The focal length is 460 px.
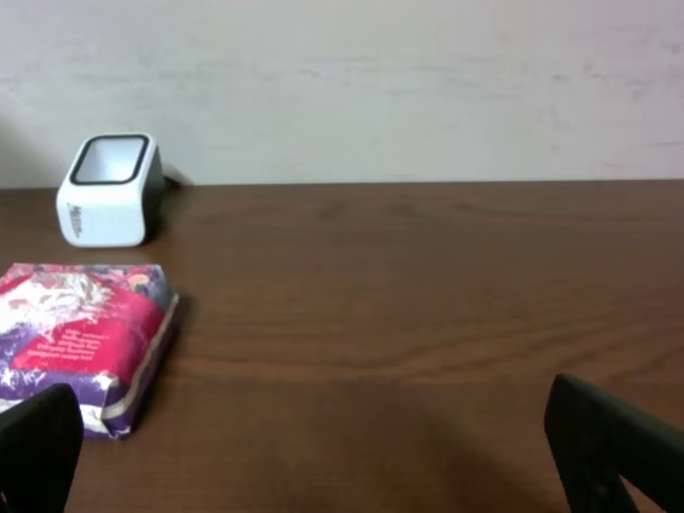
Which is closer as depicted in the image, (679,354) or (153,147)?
(679,354)

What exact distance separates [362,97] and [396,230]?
6.73 inches

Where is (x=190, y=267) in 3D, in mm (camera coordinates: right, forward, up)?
(-147, 435, -10)

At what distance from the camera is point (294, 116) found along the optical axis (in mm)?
557

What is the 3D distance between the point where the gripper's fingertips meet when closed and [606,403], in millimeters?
55

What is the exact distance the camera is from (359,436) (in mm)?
280

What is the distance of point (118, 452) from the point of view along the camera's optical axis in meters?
0.265

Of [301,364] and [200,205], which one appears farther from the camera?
[200,205]

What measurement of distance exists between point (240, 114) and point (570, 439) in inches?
21.06

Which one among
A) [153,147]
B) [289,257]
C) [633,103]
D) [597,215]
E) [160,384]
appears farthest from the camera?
[633,103]

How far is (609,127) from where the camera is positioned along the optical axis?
58.5cm

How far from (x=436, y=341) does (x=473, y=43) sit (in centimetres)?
35.4

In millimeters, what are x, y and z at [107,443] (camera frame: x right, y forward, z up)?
(-142, 269, -114)

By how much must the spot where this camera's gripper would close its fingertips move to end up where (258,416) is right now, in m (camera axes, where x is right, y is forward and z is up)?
(-0.045, 0.196, -0.067)

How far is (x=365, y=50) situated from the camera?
52.2 centimetres

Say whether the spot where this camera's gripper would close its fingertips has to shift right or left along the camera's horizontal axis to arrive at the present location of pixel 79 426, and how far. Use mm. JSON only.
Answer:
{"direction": "left", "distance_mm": 48}

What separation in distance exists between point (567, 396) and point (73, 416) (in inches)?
3.82

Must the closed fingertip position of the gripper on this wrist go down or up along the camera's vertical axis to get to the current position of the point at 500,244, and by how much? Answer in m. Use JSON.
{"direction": "up", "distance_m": 0.047}

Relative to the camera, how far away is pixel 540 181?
612 mm

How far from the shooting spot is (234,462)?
0.262 metres

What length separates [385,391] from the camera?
31.2 centimetres

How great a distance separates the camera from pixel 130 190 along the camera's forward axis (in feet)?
1.441

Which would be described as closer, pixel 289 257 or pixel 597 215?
pixel 289 257

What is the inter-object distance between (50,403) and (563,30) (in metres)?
0.598

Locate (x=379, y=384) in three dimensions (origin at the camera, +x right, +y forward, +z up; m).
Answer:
(0.025, 0.316, -0.086)

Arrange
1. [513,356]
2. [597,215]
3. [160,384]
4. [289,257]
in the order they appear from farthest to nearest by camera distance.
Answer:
[597,215]
[289,257]
[513,356]
[160,384]

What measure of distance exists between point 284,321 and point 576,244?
1.008 ft
